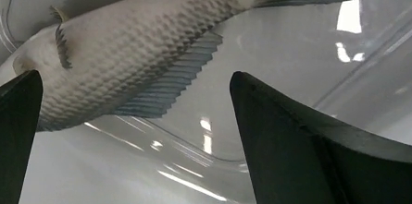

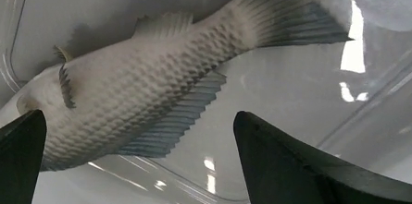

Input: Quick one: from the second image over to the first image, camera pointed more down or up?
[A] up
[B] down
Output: [B]
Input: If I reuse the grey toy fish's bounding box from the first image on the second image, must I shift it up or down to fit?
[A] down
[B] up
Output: [A]
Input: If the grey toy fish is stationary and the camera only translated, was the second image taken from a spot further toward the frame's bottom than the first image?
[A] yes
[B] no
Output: [B]
